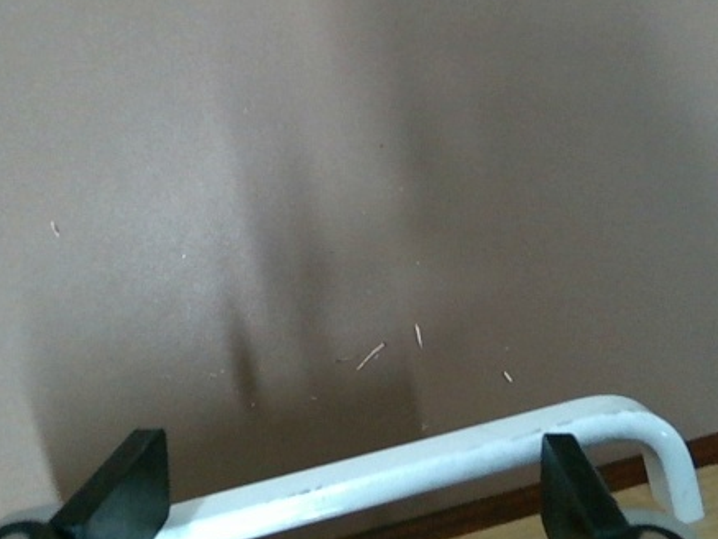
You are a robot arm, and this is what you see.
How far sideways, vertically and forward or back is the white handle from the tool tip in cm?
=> Left by 2.4 centimetres, down by 0.8 centimetres, back by 1.6 centimetres.
